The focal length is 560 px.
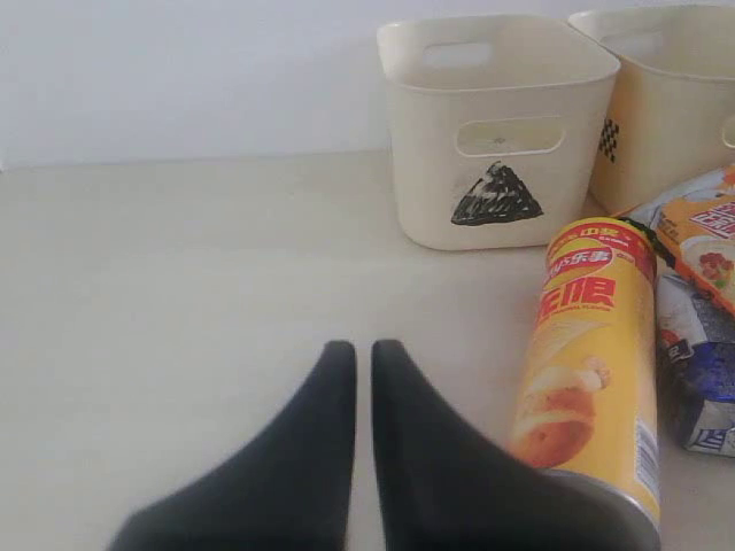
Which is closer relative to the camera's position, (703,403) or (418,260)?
(703,403)

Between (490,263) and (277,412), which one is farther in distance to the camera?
(490,263)

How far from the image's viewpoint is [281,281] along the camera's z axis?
0.458m

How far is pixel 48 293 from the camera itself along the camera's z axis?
1.512 ft

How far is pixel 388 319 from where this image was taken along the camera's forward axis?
0.412 meters

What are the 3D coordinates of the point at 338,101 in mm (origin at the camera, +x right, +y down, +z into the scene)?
(-31, -170, 650)

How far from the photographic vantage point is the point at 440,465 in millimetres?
68

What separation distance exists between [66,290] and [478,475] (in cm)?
47.1

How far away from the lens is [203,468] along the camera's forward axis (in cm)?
31.4

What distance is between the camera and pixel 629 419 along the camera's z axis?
0.789 feet

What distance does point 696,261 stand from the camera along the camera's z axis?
306 mm

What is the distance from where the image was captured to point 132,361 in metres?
0.389

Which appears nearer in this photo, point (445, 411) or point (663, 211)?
point (445, 411)

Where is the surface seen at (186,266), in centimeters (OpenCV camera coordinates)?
(-15.3, 1.5, 48.5)

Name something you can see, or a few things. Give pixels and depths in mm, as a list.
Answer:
- yellow tube (592, 357): 270 mm
- table (173, 254): 502 mm

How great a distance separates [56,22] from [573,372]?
0.609 meters

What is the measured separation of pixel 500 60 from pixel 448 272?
0.946 feet

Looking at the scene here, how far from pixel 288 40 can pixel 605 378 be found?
1.607 ft
